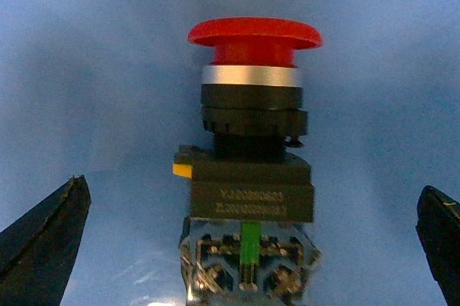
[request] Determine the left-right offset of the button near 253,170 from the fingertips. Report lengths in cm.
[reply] 0.2 centimetres to the right to line up with the button near 253,170.
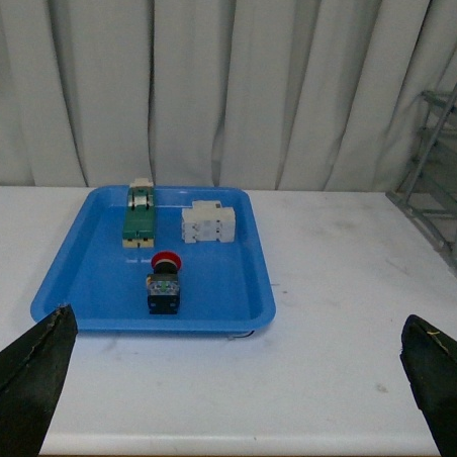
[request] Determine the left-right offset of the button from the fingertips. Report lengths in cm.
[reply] 4.4 centimetres to the left to line up with the button.
